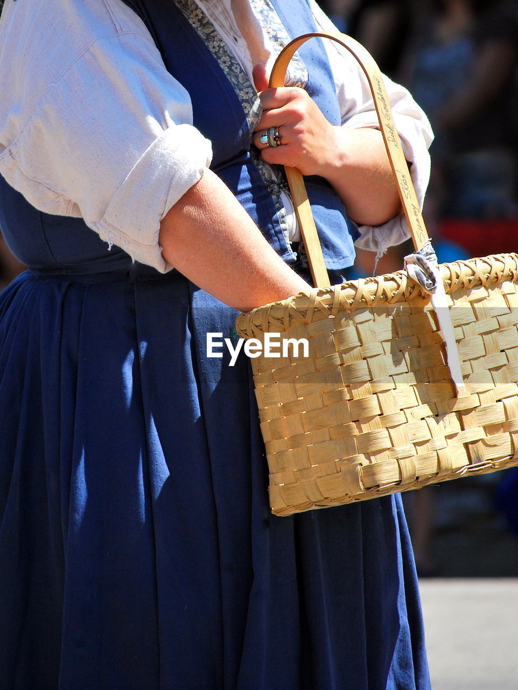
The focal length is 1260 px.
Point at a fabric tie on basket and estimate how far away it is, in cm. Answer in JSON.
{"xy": [439, 301], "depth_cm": 129.5}
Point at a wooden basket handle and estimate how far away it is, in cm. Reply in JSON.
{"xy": [389, 145], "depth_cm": 139.2}
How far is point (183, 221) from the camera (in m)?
1.262
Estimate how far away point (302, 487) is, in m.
1.287
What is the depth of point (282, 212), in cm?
140.1
